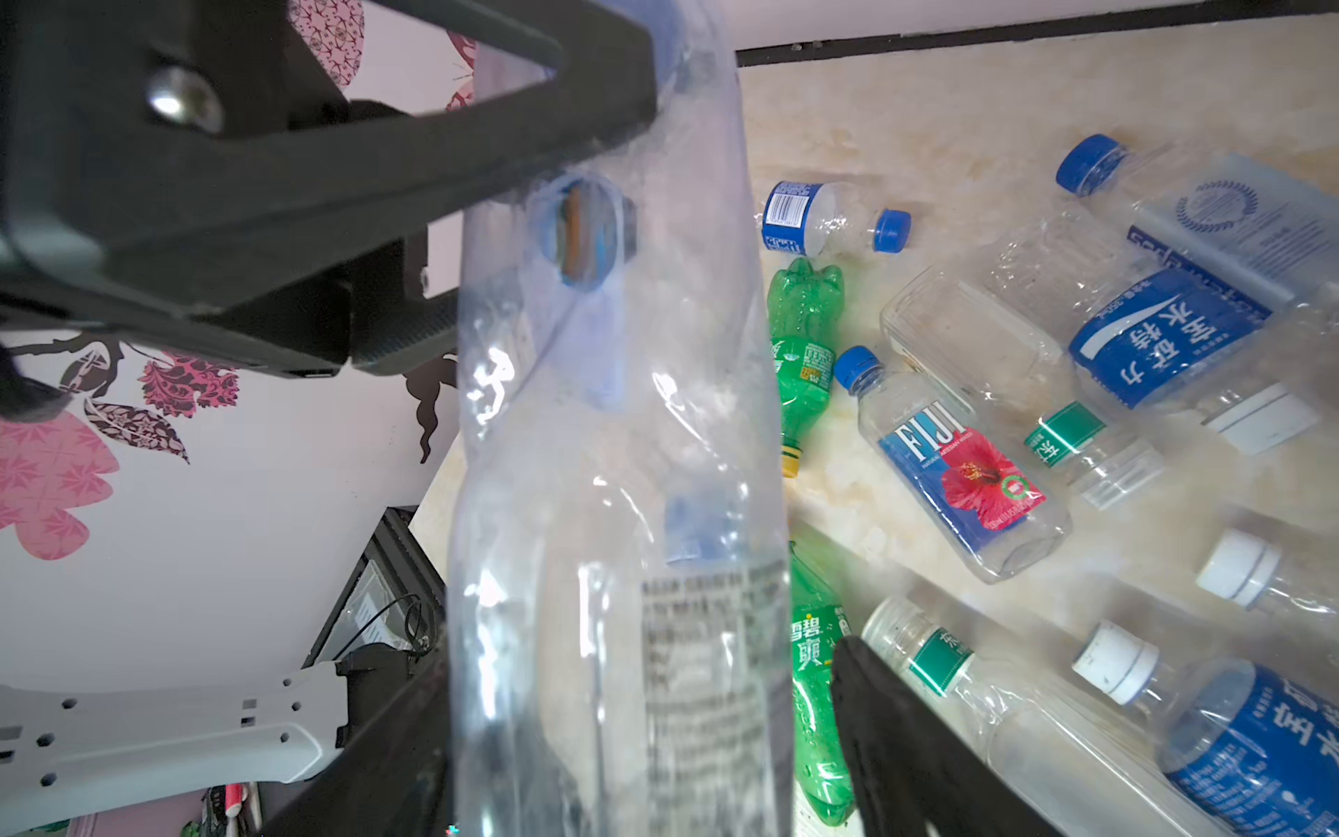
Is the width of the blue-labelled bottle at (997, 513) shorter than 3 in?
[A] Yes
[B] No
[A]
Where the blue-labelled bottle at (997, 513) currently is, that's where the green bottle at (806, 298) should go; what's the move in the camera's left/right, up/down and forward/back directions?
[A] 3.0 in right, 5.3 in up, 4.1 in back
[B] 3.0 in right, 5.3 in down, 4.1 in back
[C] 3.0 in left, 5.3 in down, 4.1 in back
[D] 3.0 in left, 5.3 in up, 4.1 in back
[B]
